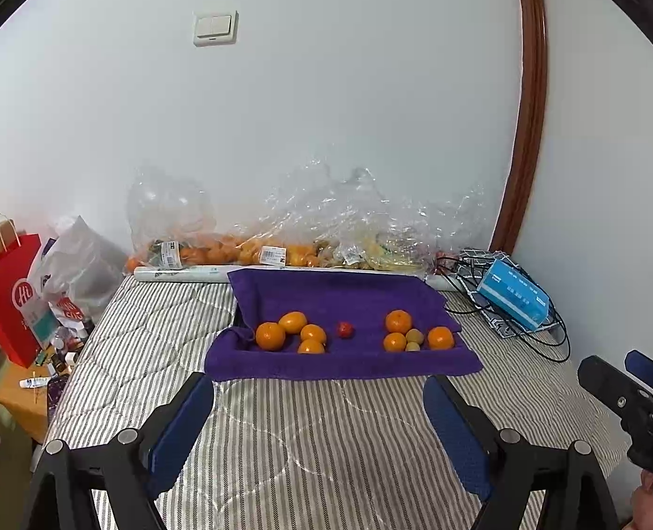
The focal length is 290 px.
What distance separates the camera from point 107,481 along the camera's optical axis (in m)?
0.041

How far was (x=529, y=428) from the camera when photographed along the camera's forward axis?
0.286m

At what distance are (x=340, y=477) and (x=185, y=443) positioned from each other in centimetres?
23.3

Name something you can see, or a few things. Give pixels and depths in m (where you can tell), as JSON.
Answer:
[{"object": "purple towel", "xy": [343, 300], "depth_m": 0.507}, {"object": "blue box", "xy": [515, 300], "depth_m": 0.484}, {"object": "red paper bag", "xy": [8, 295]}, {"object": "striped mattress", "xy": [305, 465], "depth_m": 0.245}, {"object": "light switch", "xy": [215, 28]}]

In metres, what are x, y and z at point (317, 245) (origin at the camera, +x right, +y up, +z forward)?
(-0.020, 0.042, 0.614)

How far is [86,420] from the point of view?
225 millimetres

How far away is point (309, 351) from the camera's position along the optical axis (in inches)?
14.10

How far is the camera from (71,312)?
0.467m

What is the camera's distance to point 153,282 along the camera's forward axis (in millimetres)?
500

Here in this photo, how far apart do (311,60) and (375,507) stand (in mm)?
731

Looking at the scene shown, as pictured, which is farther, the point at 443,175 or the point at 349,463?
the point at 443,175

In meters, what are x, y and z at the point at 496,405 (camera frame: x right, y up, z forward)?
(0.249, -0.195, 0.329)

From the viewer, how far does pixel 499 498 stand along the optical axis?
0.043m

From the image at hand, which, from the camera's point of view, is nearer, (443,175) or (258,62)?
(258,62)

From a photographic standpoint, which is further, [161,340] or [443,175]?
[443,175]

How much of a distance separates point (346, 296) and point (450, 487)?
0.360 metres

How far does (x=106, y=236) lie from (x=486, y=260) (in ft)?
3.273

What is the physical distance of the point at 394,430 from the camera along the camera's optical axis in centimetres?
29.4
